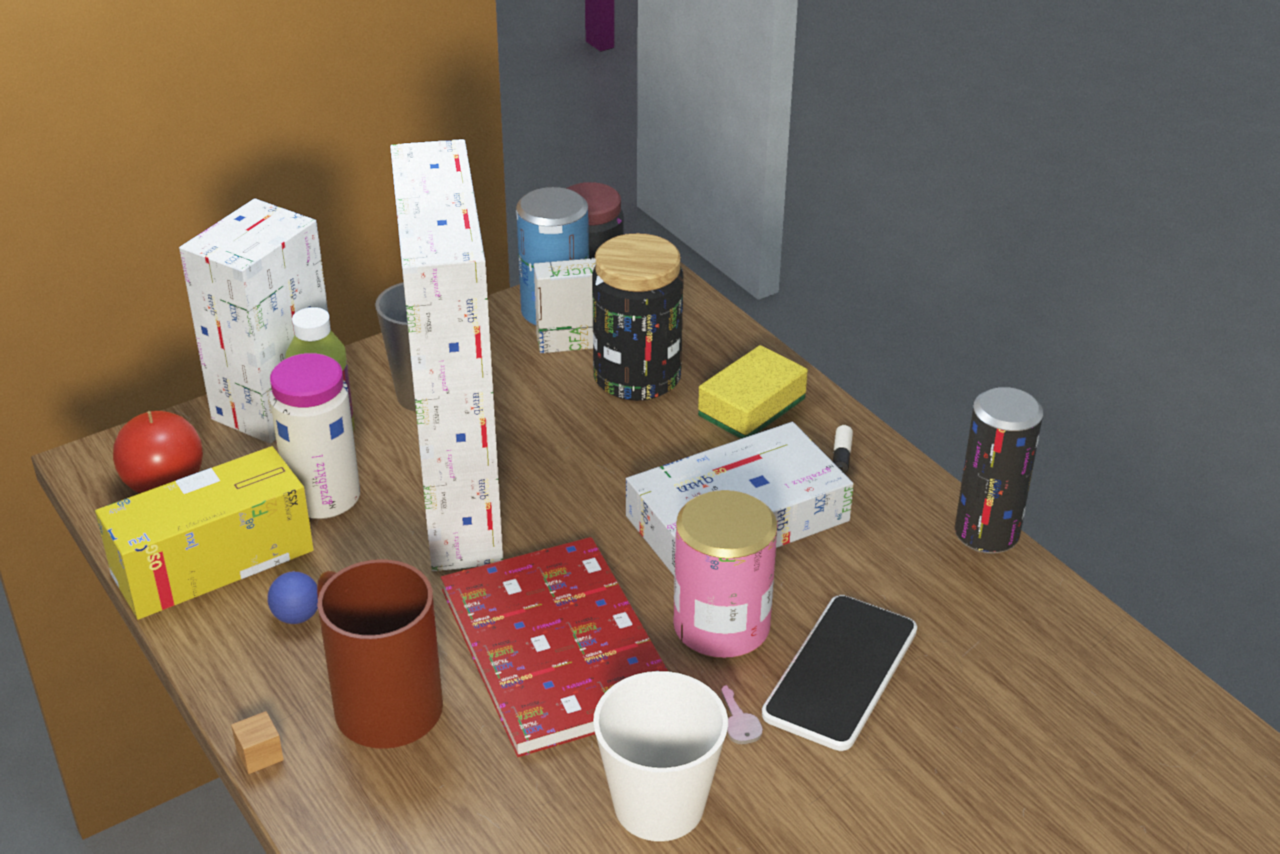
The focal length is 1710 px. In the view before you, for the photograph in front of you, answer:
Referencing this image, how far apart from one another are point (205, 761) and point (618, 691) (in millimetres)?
1270

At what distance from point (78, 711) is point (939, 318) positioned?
1724 millimetres

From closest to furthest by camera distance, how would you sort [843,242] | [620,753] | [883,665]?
[620,753] → [883,665] → [843,242]

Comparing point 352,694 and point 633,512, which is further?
point 633,512

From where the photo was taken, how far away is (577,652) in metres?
1.274

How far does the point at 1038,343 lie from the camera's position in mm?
3097

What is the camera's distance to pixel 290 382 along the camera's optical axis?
1342 mm

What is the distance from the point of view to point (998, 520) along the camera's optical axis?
1.358 meters

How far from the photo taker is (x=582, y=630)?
1293mm

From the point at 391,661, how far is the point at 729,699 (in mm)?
253

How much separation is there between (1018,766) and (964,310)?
2050 mm

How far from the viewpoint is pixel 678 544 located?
1249 mm

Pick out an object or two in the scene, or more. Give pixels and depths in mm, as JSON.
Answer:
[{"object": "box", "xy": [250, 305], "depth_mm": 1405}, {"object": "cup", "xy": [660, 738], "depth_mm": 1186}]

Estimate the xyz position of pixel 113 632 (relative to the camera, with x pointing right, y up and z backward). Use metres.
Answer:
(-0.633, -0.247, -2.058)

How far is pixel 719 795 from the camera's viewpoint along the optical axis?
1187mm

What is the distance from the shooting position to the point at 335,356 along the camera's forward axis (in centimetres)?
144.7

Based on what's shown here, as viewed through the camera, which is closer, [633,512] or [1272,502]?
[633,512]

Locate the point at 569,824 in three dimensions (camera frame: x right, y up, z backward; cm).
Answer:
(-4.8, -27.1, -116.6)
